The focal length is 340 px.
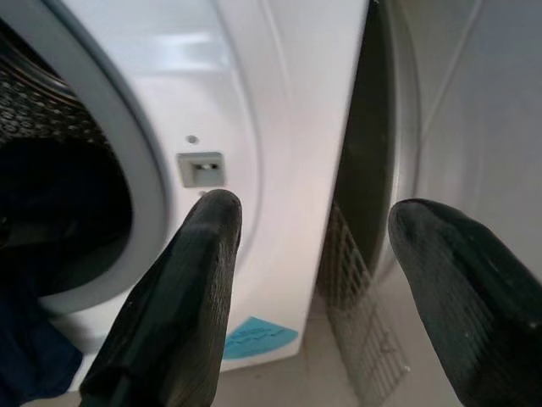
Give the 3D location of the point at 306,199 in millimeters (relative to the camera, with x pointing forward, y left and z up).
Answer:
(240, -27, -1)

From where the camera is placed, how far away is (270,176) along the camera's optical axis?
22.1 centimetres

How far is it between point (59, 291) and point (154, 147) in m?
0.196

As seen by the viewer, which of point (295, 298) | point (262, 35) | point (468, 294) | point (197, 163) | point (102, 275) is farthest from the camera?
point (295, 298)

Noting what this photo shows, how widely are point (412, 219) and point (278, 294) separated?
273 millimetres

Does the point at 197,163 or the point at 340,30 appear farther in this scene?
the point at 197,163

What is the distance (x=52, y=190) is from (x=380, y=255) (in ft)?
1.120

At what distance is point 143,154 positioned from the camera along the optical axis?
0.208 metres

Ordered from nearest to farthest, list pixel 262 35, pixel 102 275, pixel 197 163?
1. pixel 262 35
2. pixel 197 163
3. pixel 102 275

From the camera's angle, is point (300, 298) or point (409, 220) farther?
point (300, 298)

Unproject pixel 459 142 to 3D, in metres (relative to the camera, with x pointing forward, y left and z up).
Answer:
(0.269, -0.152, 0.044)

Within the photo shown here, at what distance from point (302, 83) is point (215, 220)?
0.121 meters

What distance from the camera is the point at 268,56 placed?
0.543 ft

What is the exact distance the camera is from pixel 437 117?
11.51 inches

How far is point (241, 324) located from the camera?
38.9 centimetres

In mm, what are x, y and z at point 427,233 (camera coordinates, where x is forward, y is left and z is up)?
(78, -37, -8)

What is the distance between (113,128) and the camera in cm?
19.2

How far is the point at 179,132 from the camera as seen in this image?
0.197 metres

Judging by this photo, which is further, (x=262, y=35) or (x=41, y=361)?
(x=41, y=361)

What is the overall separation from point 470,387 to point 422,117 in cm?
27.5

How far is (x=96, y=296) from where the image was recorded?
311 mm

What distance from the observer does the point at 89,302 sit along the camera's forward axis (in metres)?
0.315

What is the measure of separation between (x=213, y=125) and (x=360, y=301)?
0.360 meters
